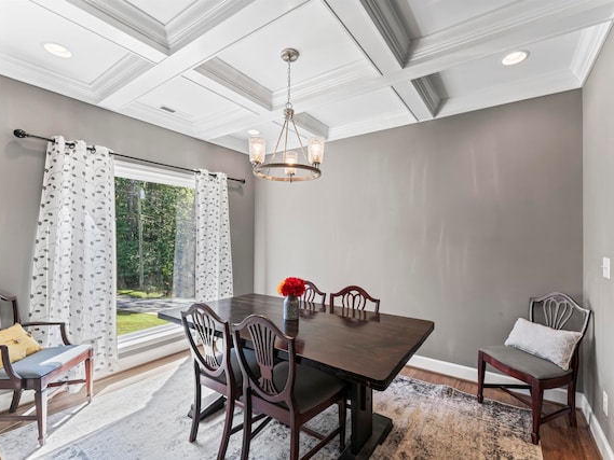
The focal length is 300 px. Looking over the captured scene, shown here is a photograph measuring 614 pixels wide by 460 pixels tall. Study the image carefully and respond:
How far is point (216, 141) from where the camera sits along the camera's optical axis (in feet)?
13.2

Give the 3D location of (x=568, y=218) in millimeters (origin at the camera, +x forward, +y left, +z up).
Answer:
(2391, -2175, 99)

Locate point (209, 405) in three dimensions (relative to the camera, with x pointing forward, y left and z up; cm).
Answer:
(239, 76, -138)

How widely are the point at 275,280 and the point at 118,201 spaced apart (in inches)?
84.3

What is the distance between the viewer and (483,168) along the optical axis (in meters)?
2.78

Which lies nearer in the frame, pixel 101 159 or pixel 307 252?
pixel 101 159

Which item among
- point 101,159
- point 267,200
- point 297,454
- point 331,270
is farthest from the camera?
point 267,200

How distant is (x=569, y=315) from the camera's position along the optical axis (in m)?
2.33

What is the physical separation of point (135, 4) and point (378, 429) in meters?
3.19

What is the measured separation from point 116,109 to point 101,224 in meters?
1.15

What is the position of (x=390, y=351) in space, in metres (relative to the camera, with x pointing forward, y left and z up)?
(1.66, -0.47, -0.69)

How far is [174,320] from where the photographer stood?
2357mm

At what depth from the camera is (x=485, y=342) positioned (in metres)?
2.76

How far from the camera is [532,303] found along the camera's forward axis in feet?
8.12

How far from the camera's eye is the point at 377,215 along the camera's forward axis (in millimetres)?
3426

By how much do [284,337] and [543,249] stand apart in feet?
7.89

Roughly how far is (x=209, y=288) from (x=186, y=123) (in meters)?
2.02

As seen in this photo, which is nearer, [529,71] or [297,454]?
[297,454]

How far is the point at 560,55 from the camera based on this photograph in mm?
2166

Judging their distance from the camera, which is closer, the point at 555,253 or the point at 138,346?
the point at 555,253

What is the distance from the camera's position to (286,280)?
2.29m

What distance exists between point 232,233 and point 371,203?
2.04 metres

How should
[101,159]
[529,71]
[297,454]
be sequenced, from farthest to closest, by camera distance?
[101,159] > [529,71] > [297,454]
